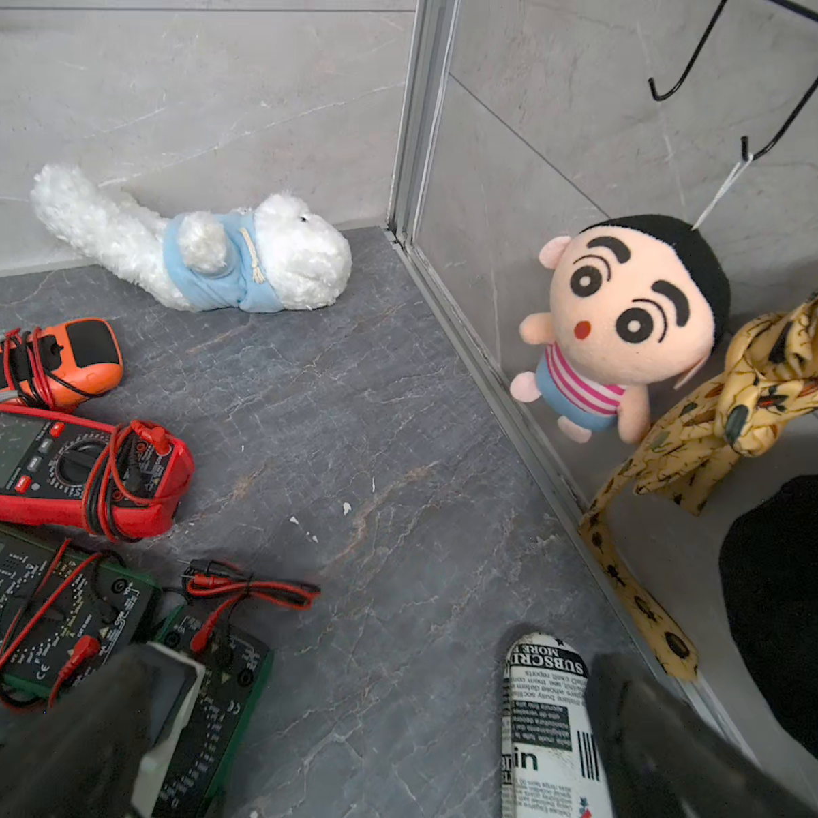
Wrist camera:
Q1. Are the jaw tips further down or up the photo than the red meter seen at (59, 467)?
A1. Down

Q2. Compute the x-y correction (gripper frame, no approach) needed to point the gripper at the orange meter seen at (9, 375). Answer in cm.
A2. 32.0 centimeters to the left and 6.4 centimeters down

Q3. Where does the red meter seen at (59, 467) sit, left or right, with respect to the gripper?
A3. Left

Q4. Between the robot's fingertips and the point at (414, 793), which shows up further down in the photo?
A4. The point at (414, 793)

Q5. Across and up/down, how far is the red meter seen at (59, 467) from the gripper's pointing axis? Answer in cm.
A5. 24.4 centimeters to the left and 10.4 centimeters down

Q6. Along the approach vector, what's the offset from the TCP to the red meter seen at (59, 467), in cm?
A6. Around 22.8 centimeters

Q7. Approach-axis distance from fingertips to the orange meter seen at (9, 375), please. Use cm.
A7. Around 30.0 centimeters

